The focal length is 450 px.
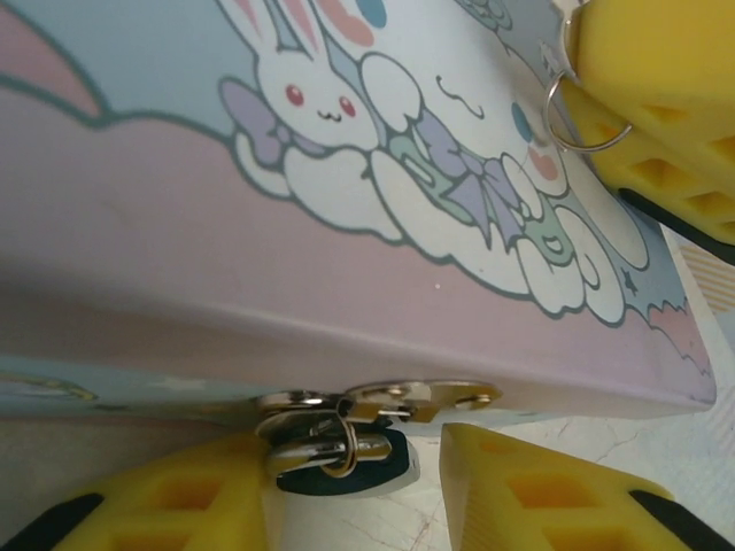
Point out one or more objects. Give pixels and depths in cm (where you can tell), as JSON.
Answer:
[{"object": "tiny silver-shackled padlock", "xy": [333, 457], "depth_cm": 7.9}, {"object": "pastel cartoon-print tin", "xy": [345, 173]}]

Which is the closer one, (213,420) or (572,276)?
(572,276)

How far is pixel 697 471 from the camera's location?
28.1 cm

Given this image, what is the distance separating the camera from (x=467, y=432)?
8.4cm

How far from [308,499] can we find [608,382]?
7.3 cm

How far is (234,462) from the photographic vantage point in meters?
0.073

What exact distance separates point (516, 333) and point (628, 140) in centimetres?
4.4

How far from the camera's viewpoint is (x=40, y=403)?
0.067 metres

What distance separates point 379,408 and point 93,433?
0.055 metres

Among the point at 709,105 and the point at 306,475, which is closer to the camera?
the point at 709,105

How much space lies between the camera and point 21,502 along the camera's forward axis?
0.075 m

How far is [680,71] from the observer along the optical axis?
0.203 feet

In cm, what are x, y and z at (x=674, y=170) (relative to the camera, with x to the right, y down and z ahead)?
(5.7, -1.9, 8.1)

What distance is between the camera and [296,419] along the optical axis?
0.258 feet

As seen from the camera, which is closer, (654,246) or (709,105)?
(709,105)

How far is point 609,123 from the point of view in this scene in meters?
0.076

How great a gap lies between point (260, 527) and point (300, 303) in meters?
0.049

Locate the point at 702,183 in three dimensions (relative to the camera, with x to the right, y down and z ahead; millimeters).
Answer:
(60, -17, 79)
